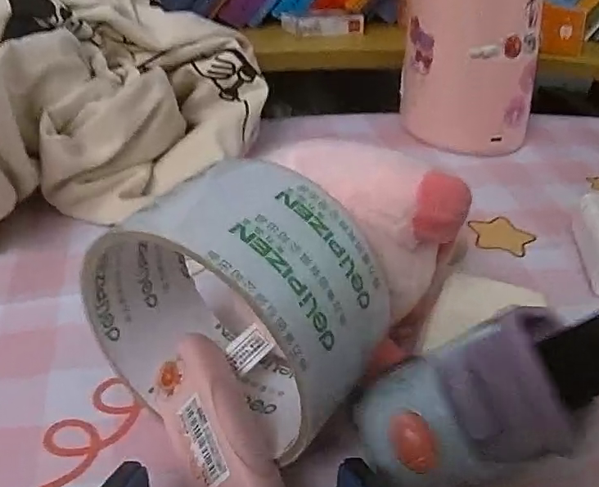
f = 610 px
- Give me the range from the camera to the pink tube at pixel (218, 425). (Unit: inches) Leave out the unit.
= 6.5
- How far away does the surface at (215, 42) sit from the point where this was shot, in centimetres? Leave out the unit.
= 34.3
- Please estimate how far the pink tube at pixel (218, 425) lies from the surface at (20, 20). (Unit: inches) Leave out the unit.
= 8.7
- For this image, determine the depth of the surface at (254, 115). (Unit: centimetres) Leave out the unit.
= 35.1
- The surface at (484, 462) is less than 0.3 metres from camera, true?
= Yes.
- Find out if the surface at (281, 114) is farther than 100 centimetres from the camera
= No.
